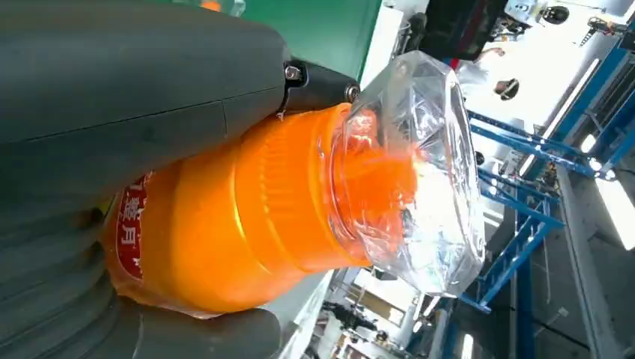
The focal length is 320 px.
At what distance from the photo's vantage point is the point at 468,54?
177.9 centimetres

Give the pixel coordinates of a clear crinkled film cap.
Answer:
[419, 172]

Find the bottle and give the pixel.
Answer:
[248, 225]
